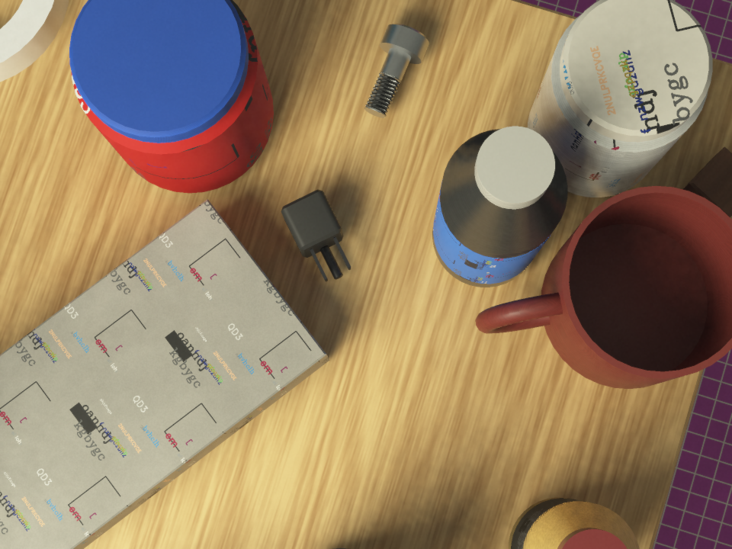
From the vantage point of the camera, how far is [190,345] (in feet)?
2.168

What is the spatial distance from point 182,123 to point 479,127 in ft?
0.585

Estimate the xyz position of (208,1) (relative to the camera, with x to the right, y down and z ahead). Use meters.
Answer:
(-0.067, -0.117, 0.603)

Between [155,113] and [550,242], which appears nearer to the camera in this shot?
[155,113]

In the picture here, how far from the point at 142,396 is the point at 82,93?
147 mm

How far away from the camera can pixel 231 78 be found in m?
0.598

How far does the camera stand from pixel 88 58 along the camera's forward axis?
1.970 ft

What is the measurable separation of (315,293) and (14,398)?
0.153 meters

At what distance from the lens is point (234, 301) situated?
2.176 ft

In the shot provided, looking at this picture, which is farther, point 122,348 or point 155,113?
point 122,348

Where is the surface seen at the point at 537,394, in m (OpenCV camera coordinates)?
(0.085, 0.059, 0.694)

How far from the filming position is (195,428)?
655 mm

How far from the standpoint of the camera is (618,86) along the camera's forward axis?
0.581 metres

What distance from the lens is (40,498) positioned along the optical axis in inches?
25.68

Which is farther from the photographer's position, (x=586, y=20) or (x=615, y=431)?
(x=615, y=431)

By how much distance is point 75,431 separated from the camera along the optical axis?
65.6 cm

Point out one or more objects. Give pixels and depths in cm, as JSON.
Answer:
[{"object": "jar", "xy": [174, 88], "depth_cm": 59.8}, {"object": "mug", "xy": [635, 290], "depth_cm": 69.6}]

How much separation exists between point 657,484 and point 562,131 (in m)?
0.187
